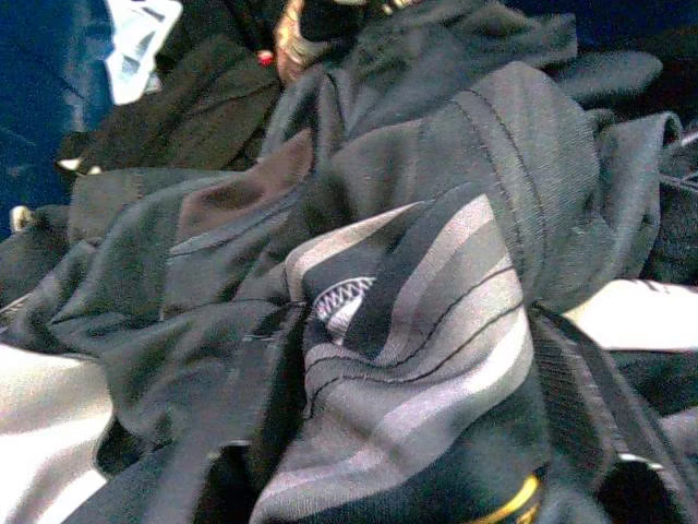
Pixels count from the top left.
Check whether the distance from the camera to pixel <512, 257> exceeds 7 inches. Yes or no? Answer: no
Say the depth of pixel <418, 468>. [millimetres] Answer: 63
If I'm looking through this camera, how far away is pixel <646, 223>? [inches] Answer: 4.6
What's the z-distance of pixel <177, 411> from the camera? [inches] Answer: 4.5
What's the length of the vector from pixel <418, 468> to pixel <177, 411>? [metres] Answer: 0.076
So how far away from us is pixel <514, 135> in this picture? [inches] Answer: 3.9
